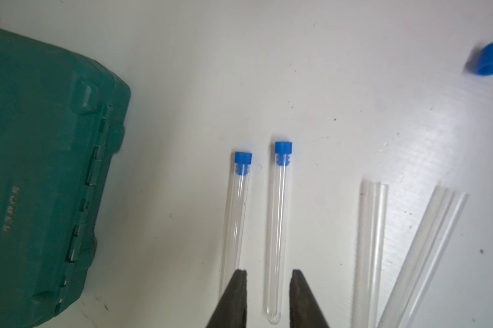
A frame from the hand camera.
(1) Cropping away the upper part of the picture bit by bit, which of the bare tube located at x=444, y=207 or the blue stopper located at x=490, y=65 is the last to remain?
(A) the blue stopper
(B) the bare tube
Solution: B
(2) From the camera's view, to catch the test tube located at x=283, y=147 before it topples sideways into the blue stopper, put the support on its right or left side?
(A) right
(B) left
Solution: A
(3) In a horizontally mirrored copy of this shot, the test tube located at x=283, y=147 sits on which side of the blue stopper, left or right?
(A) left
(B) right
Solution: B
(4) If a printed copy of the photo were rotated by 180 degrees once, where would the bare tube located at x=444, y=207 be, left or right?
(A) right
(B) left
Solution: B
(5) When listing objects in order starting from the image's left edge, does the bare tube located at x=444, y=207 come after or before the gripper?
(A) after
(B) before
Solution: A
